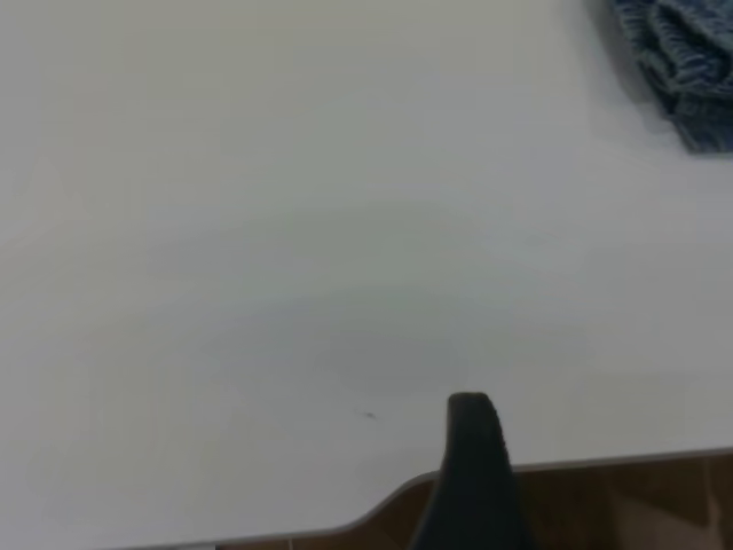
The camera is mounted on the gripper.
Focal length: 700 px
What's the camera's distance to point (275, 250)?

43.6 cm.

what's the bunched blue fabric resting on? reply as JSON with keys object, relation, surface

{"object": "blue fabric", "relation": "on", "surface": "white surface"}

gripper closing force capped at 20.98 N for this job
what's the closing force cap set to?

The closing force cap is 20.98 N.

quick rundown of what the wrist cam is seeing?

A mostly bare white surface with some bunched blue fabric at the top right corner, a dark gripper finger at the bottom, and a brown area past the surface's edge.

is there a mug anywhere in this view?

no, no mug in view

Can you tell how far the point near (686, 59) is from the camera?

41.6 cm.

